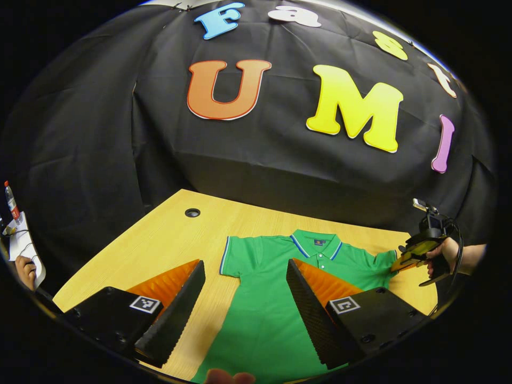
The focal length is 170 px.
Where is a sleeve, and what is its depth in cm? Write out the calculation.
Position in the image: (241, 260)
Endpoints: (222, 256), (261, 258)
Size in the image = √((261 − 222)² + (258 − 256)²) = 39 px
Physical size ≈ 9.7 cm
Depth = focal length × physical size ÷ size in the image = 170 × 9.7 ÷ 39 = 42.3 cm
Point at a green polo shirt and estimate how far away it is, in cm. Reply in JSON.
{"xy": [257, 313], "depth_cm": 25.1}
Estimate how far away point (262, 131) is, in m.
0.522
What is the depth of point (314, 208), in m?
0.612
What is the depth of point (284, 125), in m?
0.499
